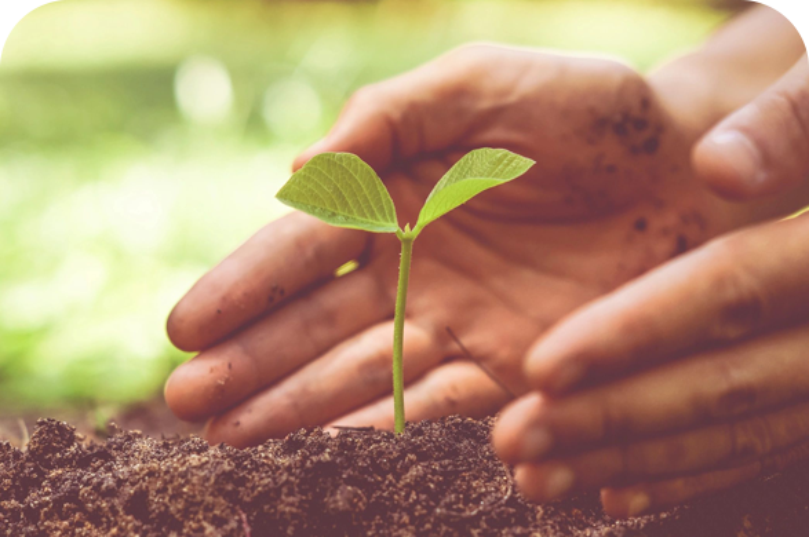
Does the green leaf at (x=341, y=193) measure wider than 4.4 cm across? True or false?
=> false
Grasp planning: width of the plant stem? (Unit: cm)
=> 0.3 cm
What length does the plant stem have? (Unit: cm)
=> 6.1 cm
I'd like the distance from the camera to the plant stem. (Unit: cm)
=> 31.1 cm
